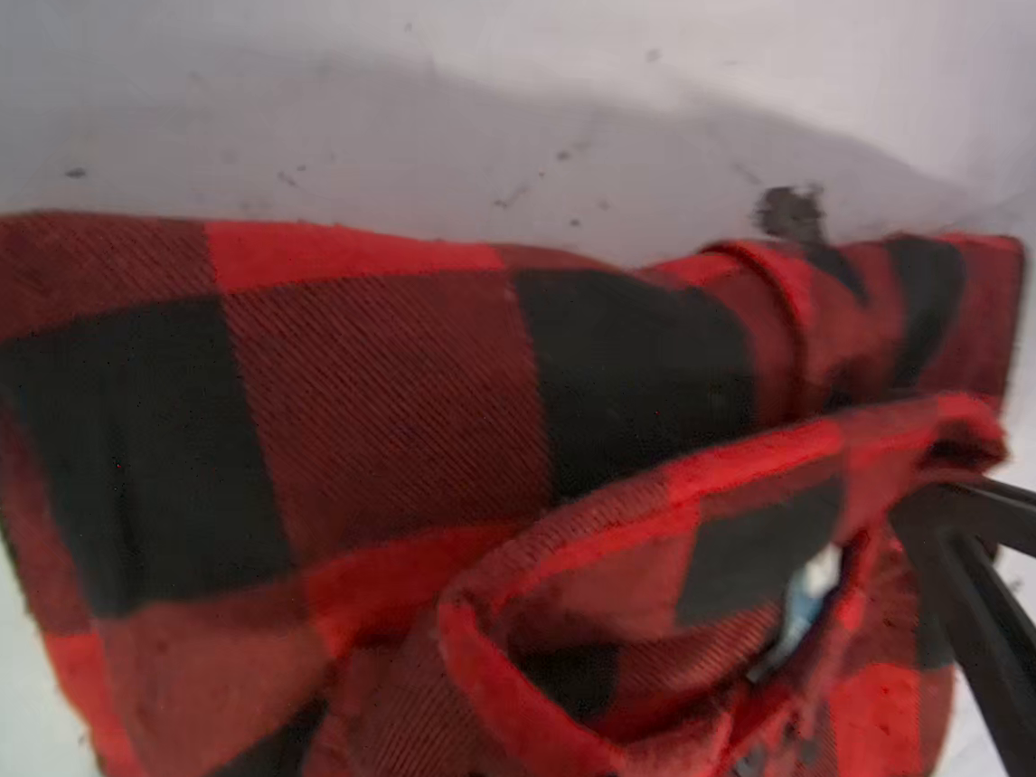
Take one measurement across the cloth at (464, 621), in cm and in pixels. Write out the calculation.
True size ≈ 21.4 cm
Opposite edges: (30, 611), (915, 633)
Size in pixels = √((915 - 30)² + (633 - 611)²) = 885 px
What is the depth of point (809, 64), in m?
0.139
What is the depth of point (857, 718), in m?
0.185
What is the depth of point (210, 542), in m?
0.088
